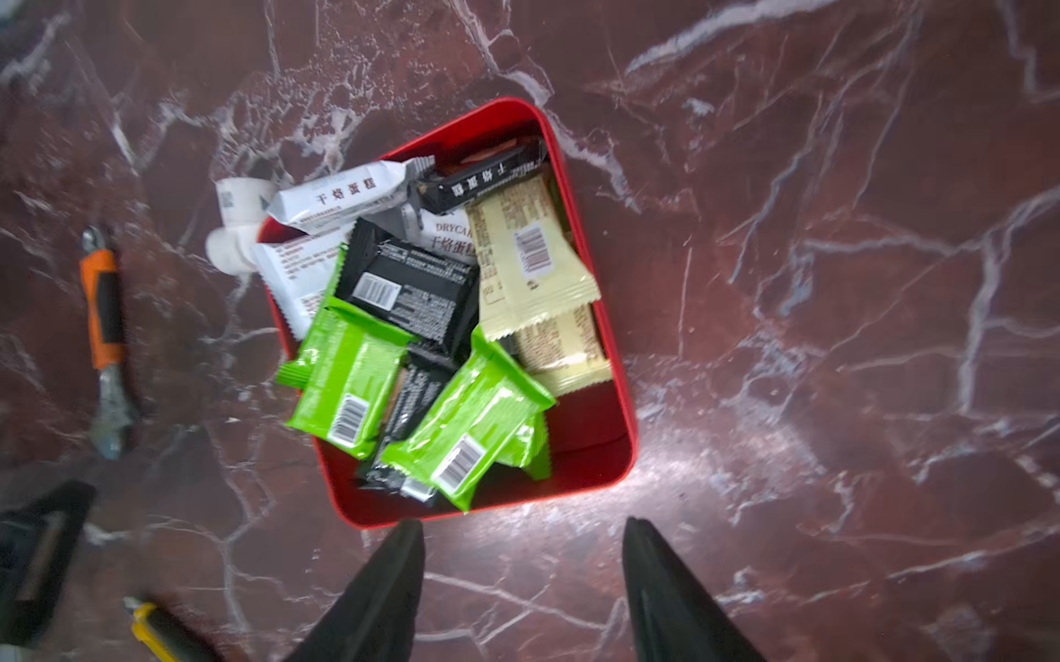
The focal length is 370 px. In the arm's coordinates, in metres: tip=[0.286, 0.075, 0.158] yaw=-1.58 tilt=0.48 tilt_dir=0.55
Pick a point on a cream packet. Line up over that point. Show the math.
Cream packet: pixel (539, 281)
Spot straight below the gripper: (584, 396)
Error right in the image ≈ -0.015 m
Error up in the image ≈ 0.065 m
Image right, in the arm's axes = (cos(yaw), sin(yaw)) = (cos(-1.58), sin(-1.58)) = (-0.009, -1.000)
Image up, in the arm's axes = (-sin(yaw), cos(yaw)) = (1.000, -0.009)
Move = error right × image right + error up × image up = -0.015 × (-0.009, -1.000) + 0.065 × (1.000, -0.009) = (0.065, 0.014) m
Target = tip + move = (0.286, 0.075) + (0.065, 0.014) = (0.351, 0.089) m
Distance to move = √(0.065² + 0.014²) = 0.066 m
Already lined up (within 0.02 m)? 0.066 ≥ 0.02, so no
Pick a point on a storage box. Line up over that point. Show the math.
Storage box: pixel (594, 442)
Spot straight below the gripper: (584, 396)
Error right in the image ≈ 0.007 m
Error up in the image ≈ -0.028 m
Image right, in the arm's axes = (cos(yaw), sin(yaw)) = (cos(-1.58), sin(-1.58)) = (-0.009, -1.000)
Image up, in the arm's axes = (-sin(yaw), cos(yaw)) = (1.000, -0.009)
Move = error right × image right + error up × image up = 0.007 × (-0.009, -1.000) + (-0.028) × (1.000, -0.009) = (-0.028, -0.007) m
Target = tip + move = (0.286, 0.075) + (-0.028, -0.007) = (0.258, 0.068) m
Distance to move = √((-0.028)² + (-0.007)²) = 0.029 m
Already lined up (within 0.02 m)? 0.029 ≥ 0.02, so no
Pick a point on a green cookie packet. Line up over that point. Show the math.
Green cookie packet: pixel (491, 398)
Spot straight below the gripper: (584, 396)
Error right in the image ≈ -0.039 m
Error up in the image ≈ 0.011 m
Image right, in the arm's axes = (cos(yaw), sin(yaw)) = (cos(-1.58), sin(-1.58)) = (-0.009, -1.000)
Image up, in the arm's axes = (-sin(yaw), cos(yaw)) = (1.000, -0.009)
Move = error right × image right + error up × image up = -0.039 × (-0.009, -1.000) + 0.011 × (1.000, -0.009) = (0.011, 0.039) m
Target = tip + move = (0.286, 0.075) + (0.011, 0.039) = (0.297, 0.114) m
Distance to move = √(0.011² + 0.039²) = 0.041 m
Already lined up (within 0.02 m)? 0.041 ≥ 0.02, so no
